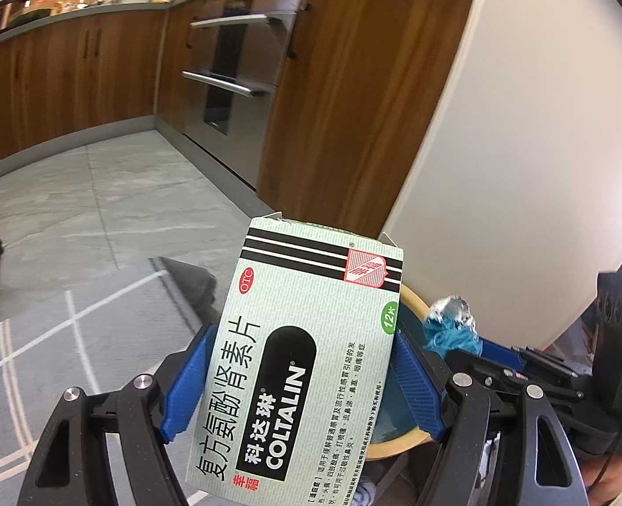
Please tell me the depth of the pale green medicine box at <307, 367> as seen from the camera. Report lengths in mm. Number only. 96
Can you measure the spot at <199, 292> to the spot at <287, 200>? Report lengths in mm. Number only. 358
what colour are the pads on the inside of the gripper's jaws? they're blue.
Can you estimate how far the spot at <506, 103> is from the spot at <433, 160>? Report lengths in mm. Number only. 126
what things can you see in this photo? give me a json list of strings ["medicine box", "gripper jaws", "wooden cabinets", "built-in appliance with metal handles", "tiled floor", "grey checked fabric", "round container with a yellowish rim", "crumpled blue and silver item", "white wall panel"]
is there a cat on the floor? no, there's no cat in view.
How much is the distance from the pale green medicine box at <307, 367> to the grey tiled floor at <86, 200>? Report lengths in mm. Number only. 1039
